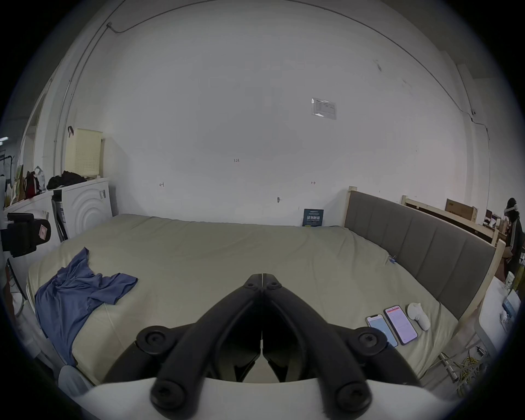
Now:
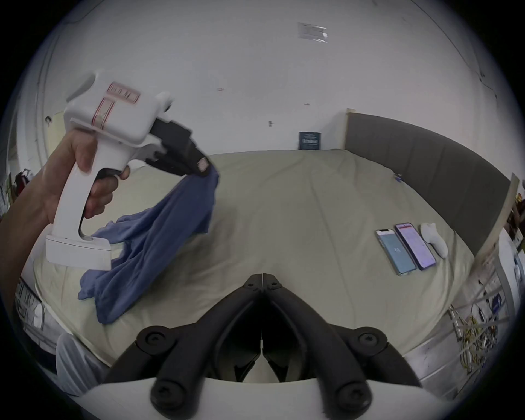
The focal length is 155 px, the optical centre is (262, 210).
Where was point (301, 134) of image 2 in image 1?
[306, 211]
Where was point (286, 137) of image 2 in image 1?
[291, 212]
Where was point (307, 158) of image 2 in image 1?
[310, 239]
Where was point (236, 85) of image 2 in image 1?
[251, 159]
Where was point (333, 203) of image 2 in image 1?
[332, 293]
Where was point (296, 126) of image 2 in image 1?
[302, 203]
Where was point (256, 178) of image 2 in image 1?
[265, 263]
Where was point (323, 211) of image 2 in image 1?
[323, 302]
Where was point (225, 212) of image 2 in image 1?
hidden
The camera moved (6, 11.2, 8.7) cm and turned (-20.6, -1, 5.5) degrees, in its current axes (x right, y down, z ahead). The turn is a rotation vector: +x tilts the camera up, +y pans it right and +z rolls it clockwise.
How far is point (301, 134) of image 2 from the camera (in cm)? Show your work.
In image 1: (306, 211)
Lens distortion: too large to triangulate
Depth by eye: about 106.2 cm
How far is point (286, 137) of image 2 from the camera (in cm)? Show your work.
In image 1: (291, 212)
Lens distortion: too large to triangulate
Depth by eye: about 107.4 cm
